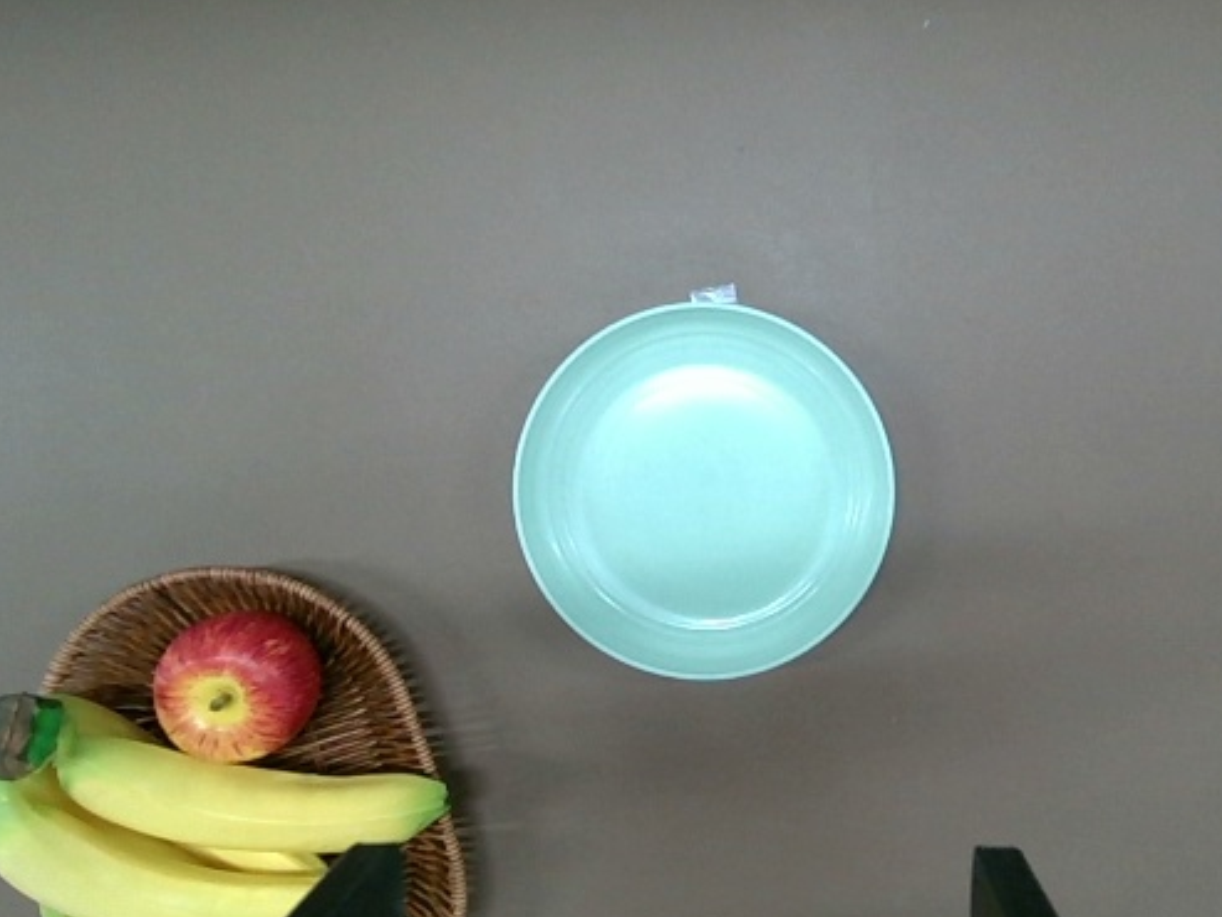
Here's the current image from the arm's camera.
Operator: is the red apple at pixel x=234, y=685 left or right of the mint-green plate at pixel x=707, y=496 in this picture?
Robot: left
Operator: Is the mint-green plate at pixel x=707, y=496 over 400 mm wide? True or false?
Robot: false
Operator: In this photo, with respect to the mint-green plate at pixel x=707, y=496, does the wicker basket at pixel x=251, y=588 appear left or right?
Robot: left
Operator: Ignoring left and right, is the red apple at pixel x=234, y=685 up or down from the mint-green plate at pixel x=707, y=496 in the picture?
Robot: down
